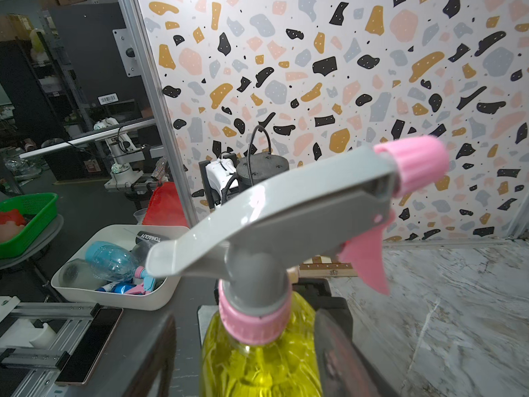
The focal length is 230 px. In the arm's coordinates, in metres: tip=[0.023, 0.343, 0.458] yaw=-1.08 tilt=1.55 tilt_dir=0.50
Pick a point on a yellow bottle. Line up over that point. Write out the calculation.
Yellow bottle: pixel (273, 369)
Where the gripper would land: (249, 339)
Gap right in the image ~ 0.009 m
Gap up in the image ~ -0.007 m
Image right, in the arm's axes = (cos(yaw), sin(yaw)) = (cos(-1.08), sin(-1.08)) = (0.471, -0.882)
Image up, in the arm's axes = (-sin(yaw), cos(yaw)) = (0.882, 0.471)
Move = gap right * image right + gap up * image up = 0.009 * (0.471, -0.882) + (-0.007) * (0.882, 0.471) = (-0.002, -0.011) m
Target = tip + move = (0.023, 0.343) + (-0.002, -0.011) = (0.021, 0.332) m
Distance to move = sqrt((-0.002)**2 + (-0.011)**2) = 0.011 m
Lined up before moving (within 0.02 m)? 0.011 < 0.02, so yes
